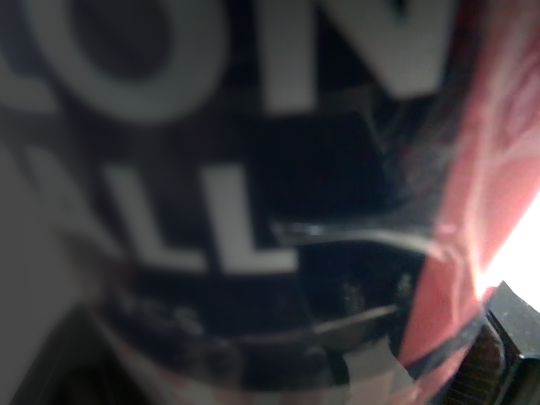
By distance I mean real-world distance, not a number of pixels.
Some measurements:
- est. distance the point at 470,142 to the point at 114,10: 3.6 centimetres
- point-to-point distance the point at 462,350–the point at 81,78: 6.1 centimetres
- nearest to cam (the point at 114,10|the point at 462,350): the point at 114,10
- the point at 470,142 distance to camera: 4.0 centimetres
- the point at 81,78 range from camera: 3.5 centimetres
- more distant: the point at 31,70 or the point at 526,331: the point at 526,331
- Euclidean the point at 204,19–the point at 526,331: 6.5 centimetres
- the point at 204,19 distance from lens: 3.1 centimetres
